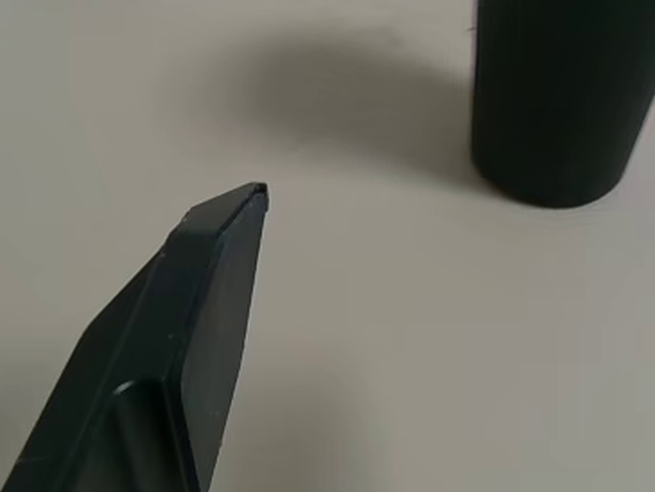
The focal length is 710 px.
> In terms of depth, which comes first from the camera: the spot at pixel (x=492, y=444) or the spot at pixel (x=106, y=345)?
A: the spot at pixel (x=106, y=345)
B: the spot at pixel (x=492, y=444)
A
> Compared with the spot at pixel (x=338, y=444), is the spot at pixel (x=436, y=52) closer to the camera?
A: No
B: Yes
A
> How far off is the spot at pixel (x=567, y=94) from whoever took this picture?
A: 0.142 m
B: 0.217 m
B
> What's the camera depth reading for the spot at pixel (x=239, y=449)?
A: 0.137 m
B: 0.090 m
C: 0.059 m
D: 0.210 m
D
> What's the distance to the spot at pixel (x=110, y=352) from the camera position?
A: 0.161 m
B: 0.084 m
B
